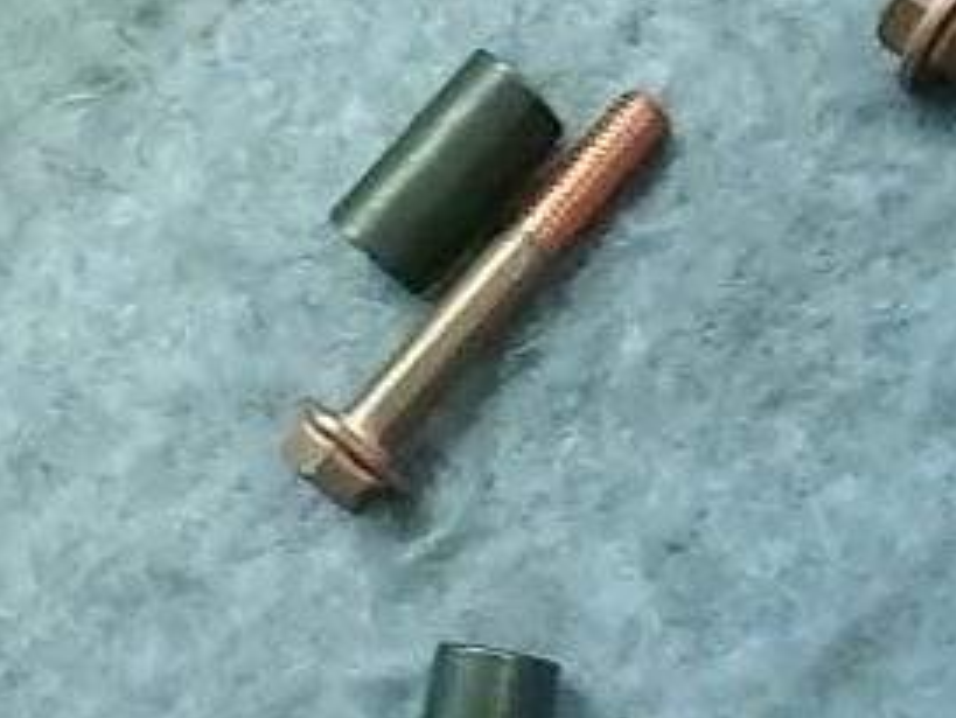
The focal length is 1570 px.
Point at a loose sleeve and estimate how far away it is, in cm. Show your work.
Pixel: (449, 166)
Edge pixels: (376, 263), (534, 85)
Apparent span = sqrt((534 - 376)^2 + (263 - 85)^2) = 238 px
Physical span: about 3.5 cm
Distance = focal length * physical span / apparent span = 1570 * 3.5 / 238 = 23.1 cm
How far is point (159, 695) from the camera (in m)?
0.24
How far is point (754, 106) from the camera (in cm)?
23.7
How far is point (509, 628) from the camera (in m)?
0.23
